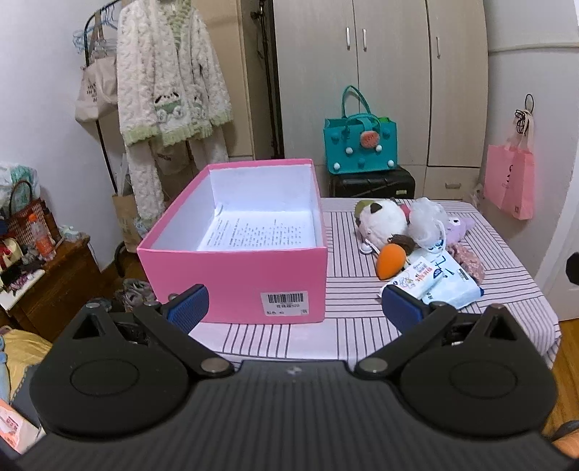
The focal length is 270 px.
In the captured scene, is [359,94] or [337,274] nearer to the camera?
[337,274]

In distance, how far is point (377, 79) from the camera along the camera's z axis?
0.985 m

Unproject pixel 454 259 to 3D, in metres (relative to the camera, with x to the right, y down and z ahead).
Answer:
(0.235, 0.051, 0.337)

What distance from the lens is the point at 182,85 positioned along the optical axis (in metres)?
0.859

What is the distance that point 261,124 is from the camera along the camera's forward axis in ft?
4.252

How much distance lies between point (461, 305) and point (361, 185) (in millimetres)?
774

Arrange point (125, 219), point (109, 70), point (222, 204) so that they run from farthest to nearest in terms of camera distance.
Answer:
point (125, 219), point (109, 70), point (222, 204)

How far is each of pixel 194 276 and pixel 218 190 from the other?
27.7 centimetres

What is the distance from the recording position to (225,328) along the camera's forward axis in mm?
291

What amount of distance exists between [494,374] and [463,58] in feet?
4.482

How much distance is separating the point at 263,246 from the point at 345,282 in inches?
5.77

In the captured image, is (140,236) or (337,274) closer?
(337,274)

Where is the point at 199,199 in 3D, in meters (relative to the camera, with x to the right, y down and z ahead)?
(-0.157, -0.042, 0.439)

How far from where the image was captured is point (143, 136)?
73.0 cm

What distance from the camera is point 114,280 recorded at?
1.274 meters

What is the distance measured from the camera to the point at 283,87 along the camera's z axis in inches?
40.47

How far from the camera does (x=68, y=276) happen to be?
0.684 m
